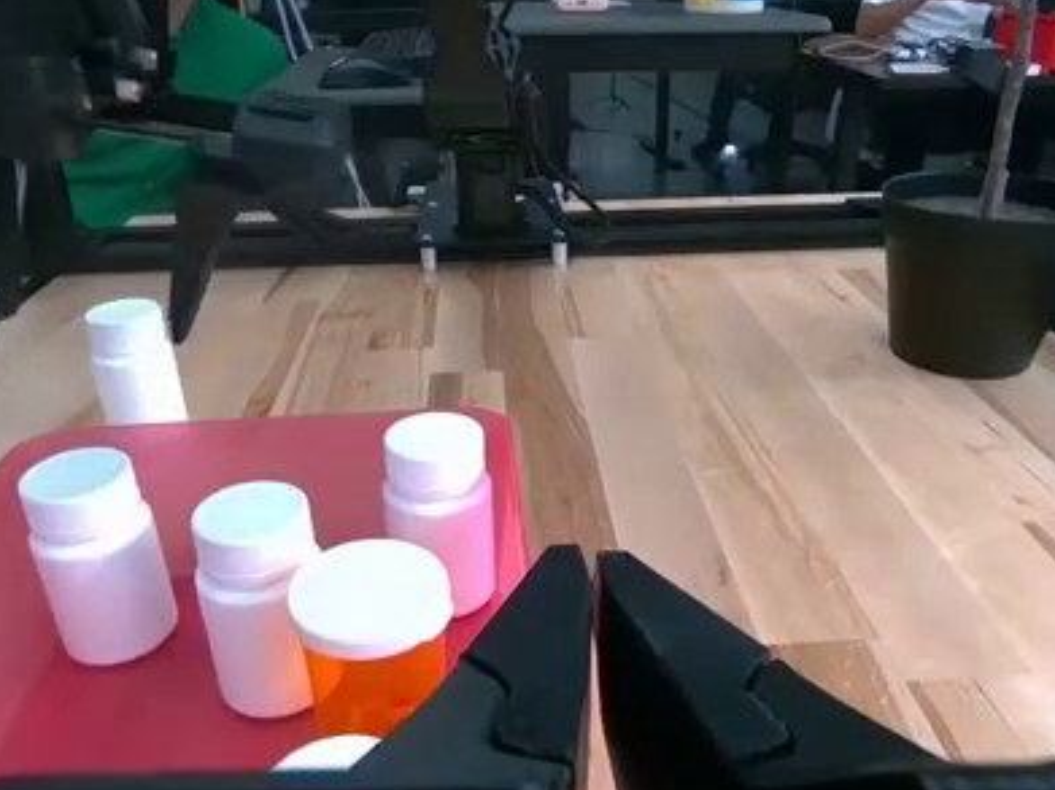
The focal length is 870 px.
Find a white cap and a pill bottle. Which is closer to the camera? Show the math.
White cap: at (368, 599), depth ≈ 24.2 cm
Pill bottle: at (84, 510), depth ≈ 28.8 cm
Depths: 24.2 < 28.8
Closer: white cap
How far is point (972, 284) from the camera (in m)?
0.487
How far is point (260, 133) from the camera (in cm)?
28.7
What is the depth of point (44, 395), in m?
0.532
